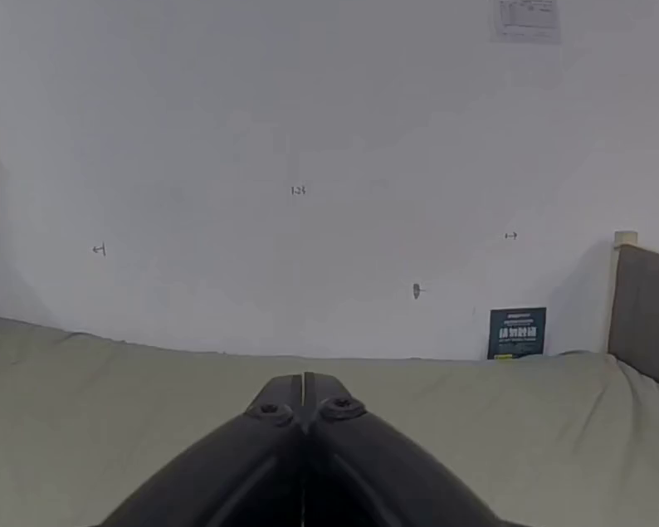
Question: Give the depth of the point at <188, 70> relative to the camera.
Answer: 1.27 meters

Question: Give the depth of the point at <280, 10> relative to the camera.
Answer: 1.22 meters

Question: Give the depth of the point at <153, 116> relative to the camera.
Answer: 1.30 meters

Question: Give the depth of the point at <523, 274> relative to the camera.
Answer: 1.32 meters

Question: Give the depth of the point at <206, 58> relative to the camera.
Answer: 1.26 meters

